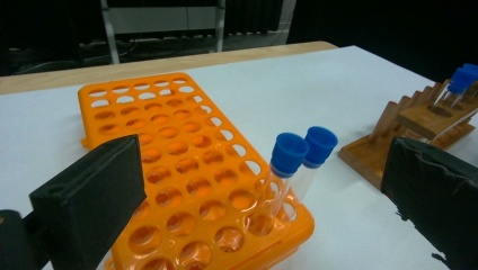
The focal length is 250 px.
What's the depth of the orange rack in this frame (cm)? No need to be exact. Around 15 cm.
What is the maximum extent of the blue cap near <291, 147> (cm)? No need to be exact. Around 2 cm.
